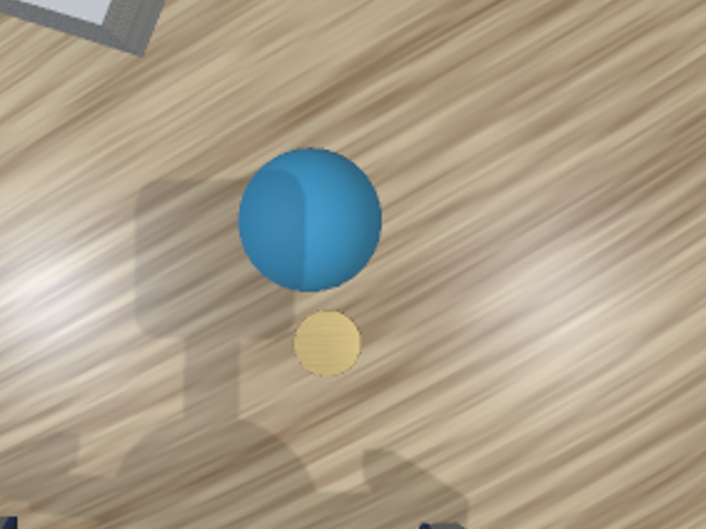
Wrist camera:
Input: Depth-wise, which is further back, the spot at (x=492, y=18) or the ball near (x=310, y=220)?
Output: The spot at (x=492, y=18).
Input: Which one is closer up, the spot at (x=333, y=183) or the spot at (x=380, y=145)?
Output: The spot at (x=333, y=183).
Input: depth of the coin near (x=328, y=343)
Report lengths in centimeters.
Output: Roughly 27.5 centimeters.
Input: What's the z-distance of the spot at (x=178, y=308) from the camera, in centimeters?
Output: Roughly 28.2 centimeters.
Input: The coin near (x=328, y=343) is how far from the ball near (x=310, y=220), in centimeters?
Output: Roughly 5.6 centimeters.
